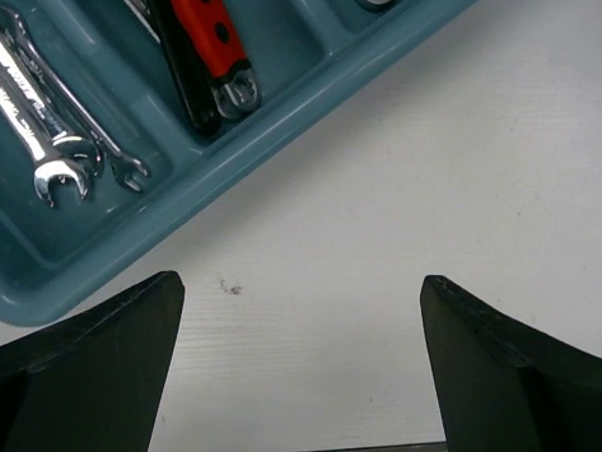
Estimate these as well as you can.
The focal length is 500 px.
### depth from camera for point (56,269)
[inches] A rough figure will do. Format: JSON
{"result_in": 12}

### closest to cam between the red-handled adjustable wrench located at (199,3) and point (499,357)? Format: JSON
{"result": "point (499,357)"}

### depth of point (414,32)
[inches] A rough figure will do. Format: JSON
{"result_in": 11}

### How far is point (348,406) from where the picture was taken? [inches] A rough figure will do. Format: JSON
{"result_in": 16}

